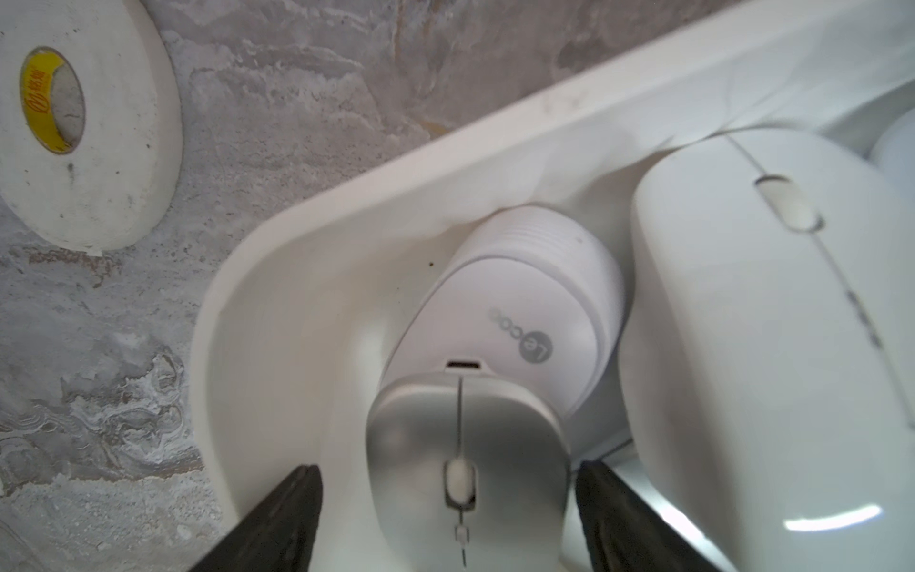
To center the white tape roll at pixel 90,195 on the gripper's axis, what sideways and vertical motion is required?
A. 164 mm left and 59 mm down B. 164 mm right and 59 mm up C. 164 mm right and 59 mm down D. 164 mm left and 59 mm up
Answer: D.
How far ahead along the tool axis is the white tape roll at pixel 90,195 from the TCP?
A. 174 mm B. 87 mm C. 123 mm D. 246 mm
Answer: B.
